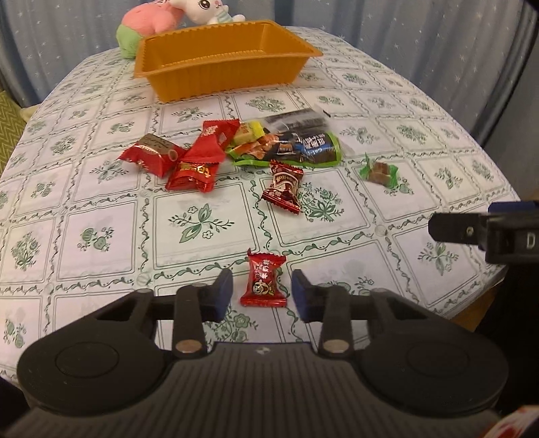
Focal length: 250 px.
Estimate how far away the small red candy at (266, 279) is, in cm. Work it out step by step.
Physical span ≈ 3.8 cm
Edge pixels: (262, 307), (270, 253)
Span in the image = sqrt((270 - 262)^2 + (307 - 253)^2) = 55 px
Distance = focal length * physical span / span in the image = 250 * 3.8 / 55 = 17.3 cm
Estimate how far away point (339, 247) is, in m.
0.199
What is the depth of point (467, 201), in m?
0.237
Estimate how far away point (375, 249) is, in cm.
19.8
